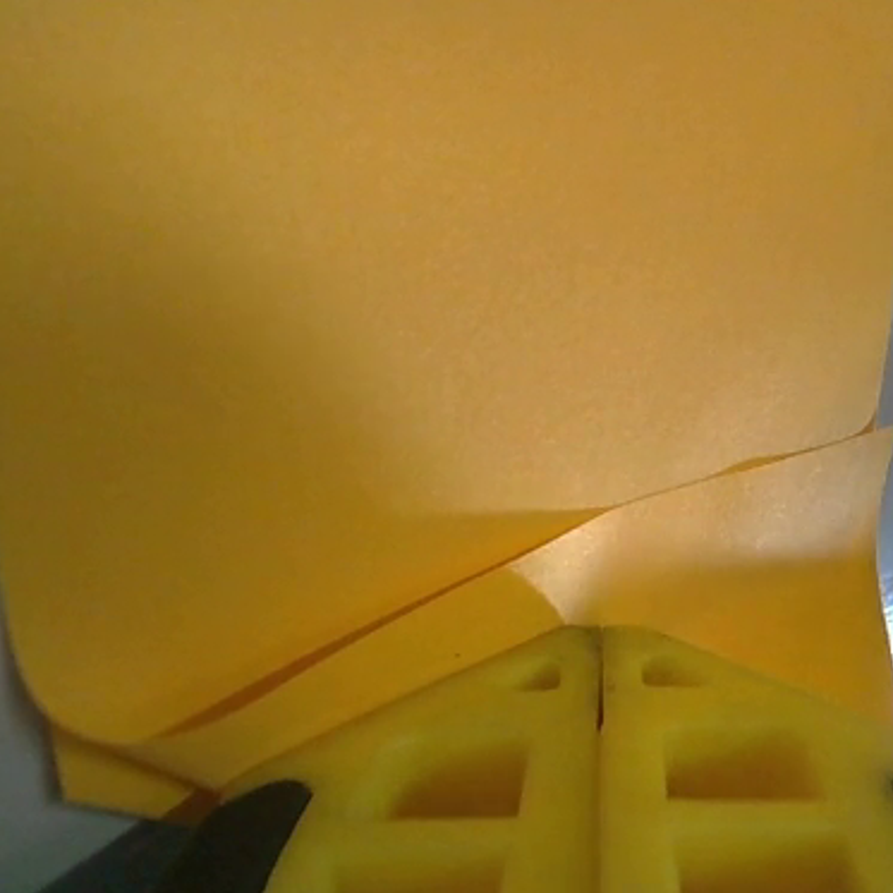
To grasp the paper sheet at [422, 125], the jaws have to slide left.
